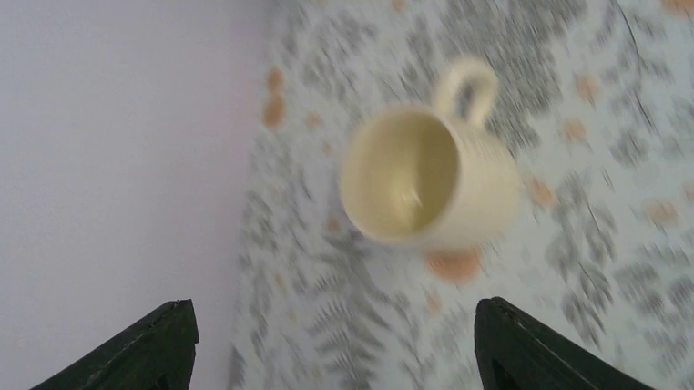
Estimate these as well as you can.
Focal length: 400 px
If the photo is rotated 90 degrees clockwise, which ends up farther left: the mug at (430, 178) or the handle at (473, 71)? the mug
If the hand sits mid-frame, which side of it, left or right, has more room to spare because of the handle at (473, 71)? left
